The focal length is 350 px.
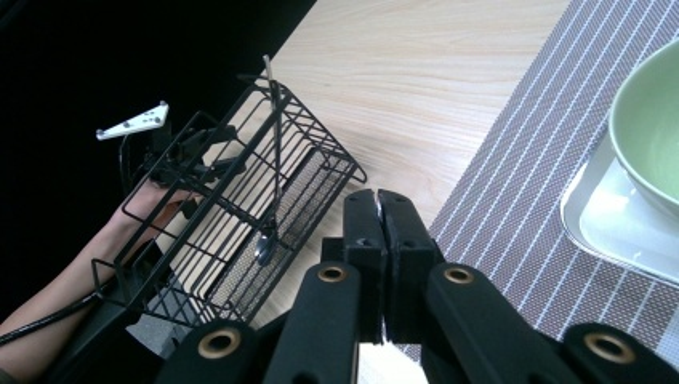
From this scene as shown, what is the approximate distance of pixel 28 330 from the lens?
428 millimetres

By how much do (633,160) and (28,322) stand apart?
0.63m

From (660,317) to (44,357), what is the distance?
24.54 inches

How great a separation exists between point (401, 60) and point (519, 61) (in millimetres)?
146

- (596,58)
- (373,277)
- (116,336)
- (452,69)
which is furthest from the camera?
(116,336)

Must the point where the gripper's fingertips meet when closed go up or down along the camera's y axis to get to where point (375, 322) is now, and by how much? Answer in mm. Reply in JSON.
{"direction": "down", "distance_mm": 24}

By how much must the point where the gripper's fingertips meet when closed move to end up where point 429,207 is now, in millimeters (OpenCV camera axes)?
(69, 7, 187)

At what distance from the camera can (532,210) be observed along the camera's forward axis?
24.8 centimetres

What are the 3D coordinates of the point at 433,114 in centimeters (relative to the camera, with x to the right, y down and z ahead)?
(9.5, -7.8, 35.1)

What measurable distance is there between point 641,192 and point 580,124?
0.11 metres

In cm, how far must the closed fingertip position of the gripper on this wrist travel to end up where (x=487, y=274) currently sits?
17.1

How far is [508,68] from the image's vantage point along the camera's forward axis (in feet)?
1.07

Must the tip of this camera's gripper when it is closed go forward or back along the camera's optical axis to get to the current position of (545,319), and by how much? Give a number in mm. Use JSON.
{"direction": "forward", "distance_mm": 99}

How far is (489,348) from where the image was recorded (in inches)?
1.98

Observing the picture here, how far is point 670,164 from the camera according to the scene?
19.7 centimetres

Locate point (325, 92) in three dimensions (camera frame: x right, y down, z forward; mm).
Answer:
(-18, -141, 491)

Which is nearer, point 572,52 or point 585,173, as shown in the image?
point 585,173

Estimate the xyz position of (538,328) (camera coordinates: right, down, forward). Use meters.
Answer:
(0.122, 0.084, 0.211)

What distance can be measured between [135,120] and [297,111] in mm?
210

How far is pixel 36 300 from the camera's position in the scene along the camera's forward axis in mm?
449

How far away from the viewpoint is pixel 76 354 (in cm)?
44.0

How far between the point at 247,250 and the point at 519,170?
29.1 cm

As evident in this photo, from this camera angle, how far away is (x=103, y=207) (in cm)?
105.0

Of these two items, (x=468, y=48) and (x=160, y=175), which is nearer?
(x=468, y=48)

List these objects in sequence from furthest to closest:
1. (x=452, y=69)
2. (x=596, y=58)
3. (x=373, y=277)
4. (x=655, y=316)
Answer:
1. (x=452, y=69)
2. (x=596, y=58)
3. (x=655, y=316)
4. (x=373, y=277)

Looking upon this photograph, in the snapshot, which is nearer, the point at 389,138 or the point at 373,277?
the point at 373,277

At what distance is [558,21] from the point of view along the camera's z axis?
0.32m
